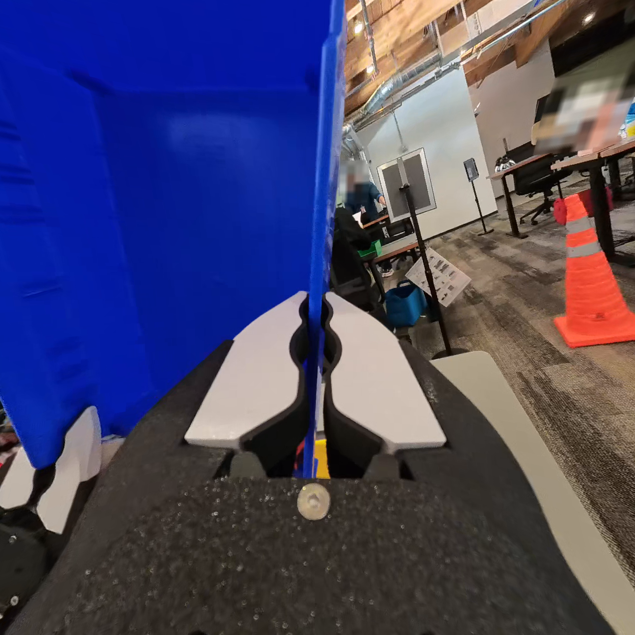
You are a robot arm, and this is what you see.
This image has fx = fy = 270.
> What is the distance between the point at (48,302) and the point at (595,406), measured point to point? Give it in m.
1.546 m.
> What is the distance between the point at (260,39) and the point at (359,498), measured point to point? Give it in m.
0.208 m.
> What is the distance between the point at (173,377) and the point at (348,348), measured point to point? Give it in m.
0.227 m.
